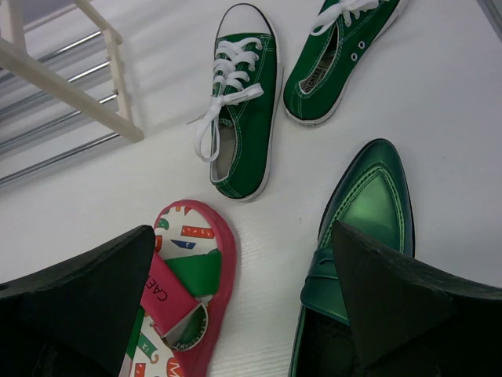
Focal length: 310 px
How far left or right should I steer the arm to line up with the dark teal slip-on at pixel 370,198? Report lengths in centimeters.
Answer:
It comes to 12.2 cm to the right.
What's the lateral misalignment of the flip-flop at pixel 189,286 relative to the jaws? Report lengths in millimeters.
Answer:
I'd say 60 mm to the left.
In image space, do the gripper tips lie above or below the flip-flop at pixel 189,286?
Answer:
In the picture, the gripper tips are above the flip-flop at pixel 189,286.
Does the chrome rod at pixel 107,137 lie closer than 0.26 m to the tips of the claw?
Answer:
No
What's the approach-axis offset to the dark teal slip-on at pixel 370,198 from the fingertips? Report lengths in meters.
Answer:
It's 0.109 m.
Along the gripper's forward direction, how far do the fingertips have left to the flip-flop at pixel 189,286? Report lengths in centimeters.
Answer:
Roughly 4.9 cm ahead of the tips.
